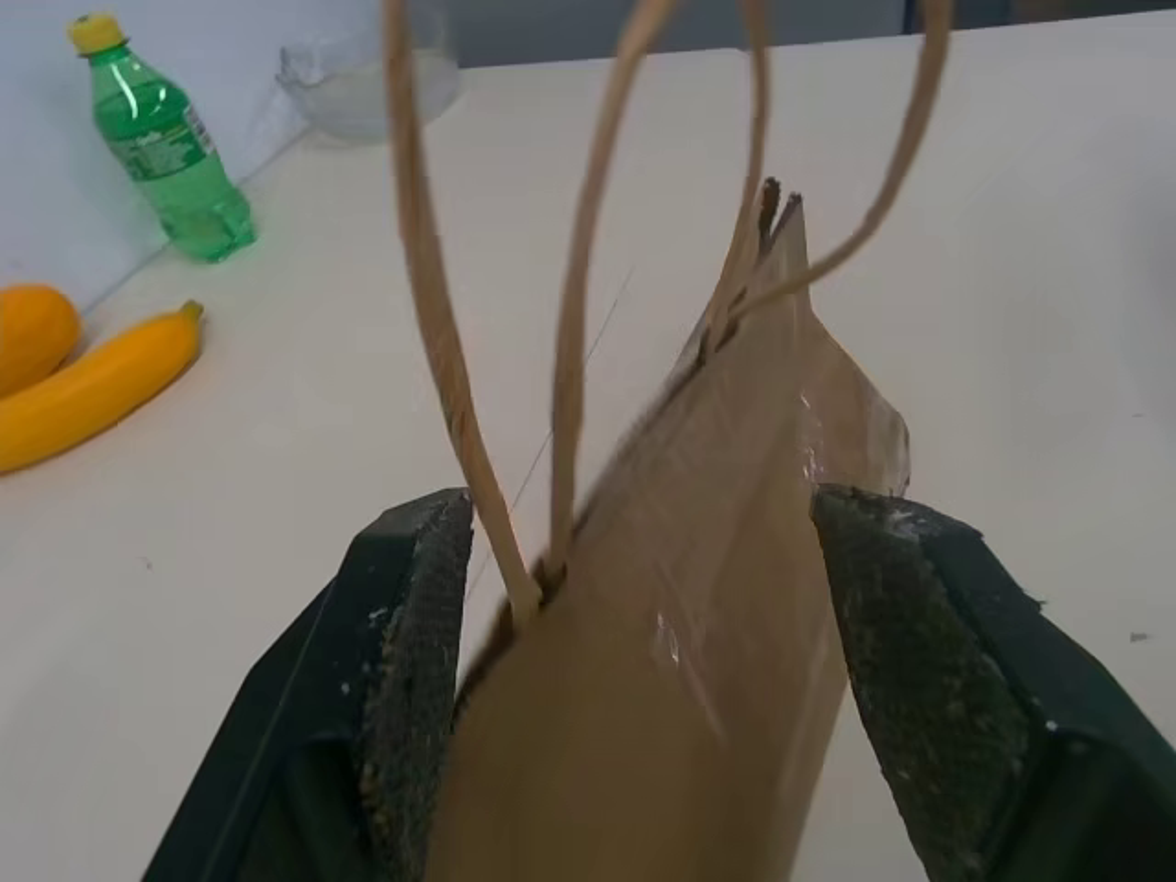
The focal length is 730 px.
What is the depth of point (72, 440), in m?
0.41
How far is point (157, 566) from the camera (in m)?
0.33
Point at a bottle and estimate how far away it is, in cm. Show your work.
Pixel: (166, 155)
Edges: (118, 160), (195, 110)
Apparent size = √((195 - 118)² + (160 - 110)²) = 92 px
True size ≈ 6.1 cm
Distance from the camera = focal length · true size / apparent size = 730 · 6.1 / 92 = 48.4 cm
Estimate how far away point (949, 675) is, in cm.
6.8
